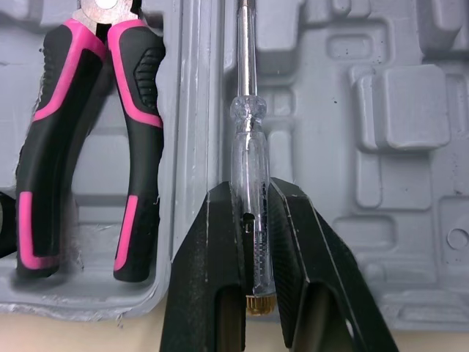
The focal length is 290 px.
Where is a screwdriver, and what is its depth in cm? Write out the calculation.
Location: (250, 154)
Endpoints: (231, 158), (268, 156)
Apparent span = √((268 − 231)² + (158 − 156)²) = 37 px
Real span ≈ 1.3 cm
Distance = focal length × real span ÷ apparent span = 290 × 1.3 ÷ 37 = 10.2 cm
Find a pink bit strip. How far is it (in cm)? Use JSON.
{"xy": [83, 39], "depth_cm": 10.4}
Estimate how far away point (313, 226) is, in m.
0.068
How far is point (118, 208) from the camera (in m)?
0.115
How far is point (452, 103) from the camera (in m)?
0.108
